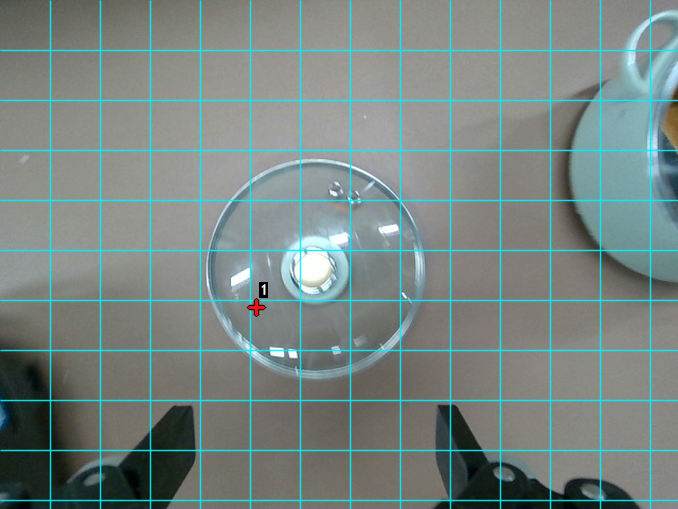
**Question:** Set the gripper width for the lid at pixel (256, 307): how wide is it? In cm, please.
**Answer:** 23.8 cm.

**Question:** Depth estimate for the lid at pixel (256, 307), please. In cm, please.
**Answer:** 45.1 cm.

